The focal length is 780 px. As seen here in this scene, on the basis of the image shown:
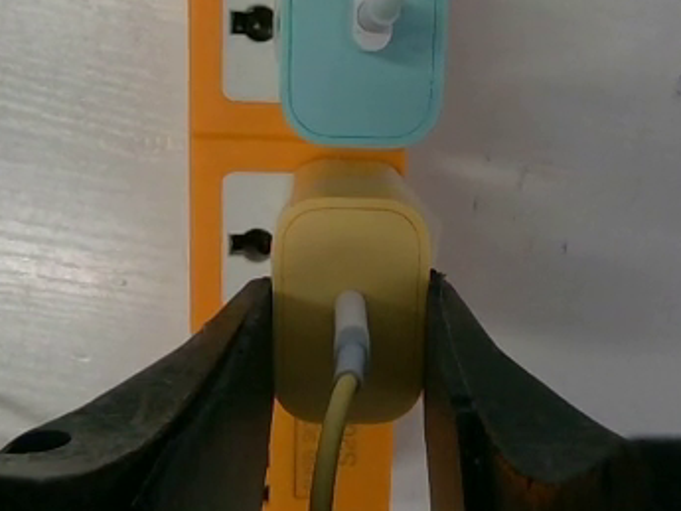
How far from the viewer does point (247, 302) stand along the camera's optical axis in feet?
0.42

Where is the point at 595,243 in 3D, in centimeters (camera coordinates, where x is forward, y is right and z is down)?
(21.3, 7.1, -0.3)

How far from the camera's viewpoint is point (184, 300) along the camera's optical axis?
21.3 cm

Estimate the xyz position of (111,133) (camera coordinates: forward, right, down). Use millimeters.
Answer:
(201, -59, -32)

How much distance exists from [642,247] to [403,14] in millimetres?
121

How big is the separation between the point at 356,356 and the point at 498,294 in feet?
0.39

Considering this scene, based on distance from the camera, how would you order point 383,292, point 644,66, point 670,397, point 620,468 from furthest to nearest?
point 670,397
point 644,66
point 383,292
point 620,468

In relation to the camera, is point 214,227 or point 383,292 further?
point 214,227

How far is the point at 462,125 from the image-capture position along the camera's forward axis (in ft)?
0.67

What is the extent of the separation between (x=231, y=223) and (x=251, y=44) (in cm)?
4.0

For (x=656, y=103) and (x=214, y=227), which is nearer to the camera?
(x=214, y=227)

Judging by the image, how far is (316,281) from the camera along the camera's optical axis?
0.14m

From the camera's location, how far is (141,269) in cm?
21.0

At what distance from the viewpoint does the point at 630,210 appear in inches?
8.29

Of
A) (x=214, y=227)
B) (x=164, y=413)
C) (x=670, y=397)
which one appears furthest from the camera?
(x=670, y=397)

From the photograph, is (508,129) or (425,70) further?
(508,129)

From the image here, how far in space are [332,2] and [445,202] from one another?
0.305ft

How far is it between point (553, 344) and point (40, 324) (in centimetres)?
14.1

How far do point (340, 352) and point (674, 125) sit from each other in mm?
133

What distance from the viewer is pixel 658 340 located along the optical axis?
0.22m

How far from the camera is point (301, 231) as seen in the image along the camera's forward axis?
13.3 centimetres

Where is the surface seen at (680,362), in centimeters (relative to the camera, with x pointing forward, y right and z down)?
(22.3, 9.9, 3.1)

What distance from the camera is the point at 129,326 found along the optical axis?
8.44 inches
